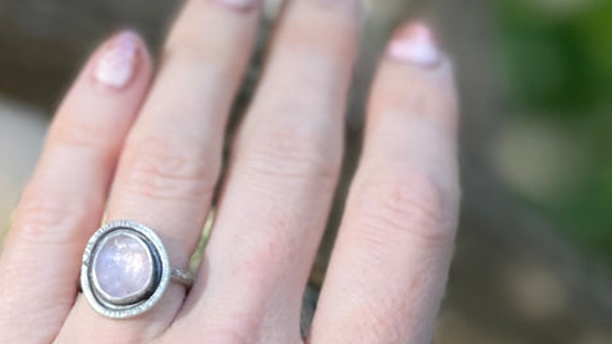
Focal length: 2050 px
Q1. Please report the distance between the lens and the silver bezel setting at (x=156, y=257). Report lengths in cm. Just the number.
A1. 35.9

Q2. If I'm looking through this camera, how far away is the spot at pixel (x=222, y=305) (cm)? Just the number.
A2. 35.9

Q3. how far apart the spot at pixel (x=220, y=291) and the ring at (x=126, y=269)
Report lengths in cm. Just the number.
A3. 1.7

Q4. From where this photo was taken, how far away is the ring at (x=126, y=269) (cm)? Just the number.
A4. 35.9

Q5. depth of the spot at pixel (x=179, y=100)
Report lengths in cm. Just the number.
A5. 38.4

